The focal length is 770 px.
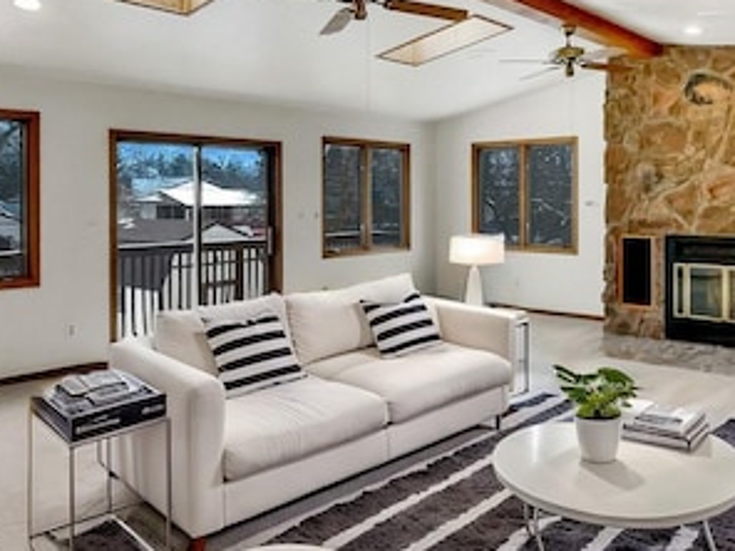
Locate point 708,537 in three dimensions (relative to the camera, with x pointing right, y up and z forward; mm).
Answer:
(1194, -916, 2538)

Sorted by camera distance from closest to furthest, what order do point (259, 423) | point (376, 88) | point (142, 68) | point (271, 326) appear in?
point (259, 423) < point (271, 326) < point (142, 68) < point (376, 88)

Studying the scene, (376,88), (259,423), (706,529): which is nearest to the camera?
(706,529)

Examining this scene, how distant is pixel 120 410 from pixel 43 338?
3.62 m

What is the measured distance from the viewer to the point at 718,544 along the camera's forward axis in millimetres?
2861

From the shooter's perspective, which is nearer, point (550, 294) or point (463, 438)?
point (463, 438)

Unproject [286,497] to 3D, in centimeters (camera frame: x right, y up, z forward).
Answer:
(-33, -94, 323)

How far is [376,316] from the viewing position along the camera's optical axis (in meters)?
4.47

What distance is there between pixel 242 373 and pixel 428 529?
1.17 meters

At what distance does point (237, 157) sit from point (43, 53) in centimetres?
236

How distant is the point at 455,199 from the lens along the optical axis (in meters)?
9.53

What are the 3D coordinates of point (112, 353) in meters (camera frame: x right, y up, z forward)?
(-1.10, -0.35, 3.50)

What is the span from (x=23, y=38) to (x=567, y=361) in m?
4.58

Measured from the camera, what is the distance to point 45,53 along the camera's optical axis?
18.1ft

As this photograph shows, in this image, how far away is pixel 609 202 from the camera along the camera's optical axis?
24.4 feet

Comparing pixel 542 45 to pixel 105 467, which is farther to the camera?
pixel 542 45

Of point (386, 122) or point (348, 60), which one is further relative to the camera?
point (386, 122)

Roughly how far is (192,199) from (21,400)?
2520 millimetres

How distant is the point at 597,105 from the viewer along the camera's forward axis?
8.26m

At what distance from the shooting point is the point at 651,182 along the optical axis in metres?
7.12

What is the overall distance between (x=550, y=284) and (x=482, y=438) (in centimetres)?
480

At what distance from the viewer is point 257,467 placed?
308cm

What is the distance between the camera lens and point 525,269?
29.4 ft
